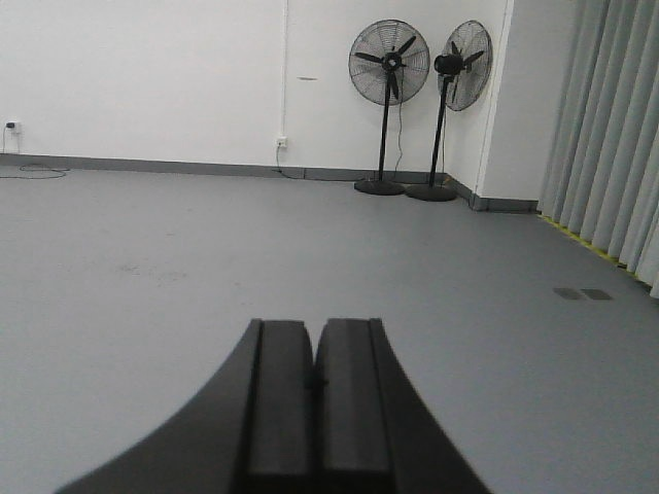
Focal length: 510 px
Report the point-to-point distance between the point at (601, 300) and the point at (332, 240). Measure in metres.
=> 1.36 m
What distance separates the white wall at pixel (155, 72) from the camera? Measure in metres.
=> 3.96 m
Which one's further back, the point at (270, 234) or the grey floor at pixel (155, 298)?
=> the point at (270, 234)
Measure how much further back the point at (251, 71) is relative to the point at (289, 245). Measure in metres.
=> 1.20 m
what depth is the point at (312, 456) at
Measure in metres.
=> 0.08 m
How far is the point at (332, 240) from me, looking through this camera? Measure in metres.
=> 2.90 m
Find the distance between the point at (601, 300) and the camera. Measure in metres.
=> 2.34 m
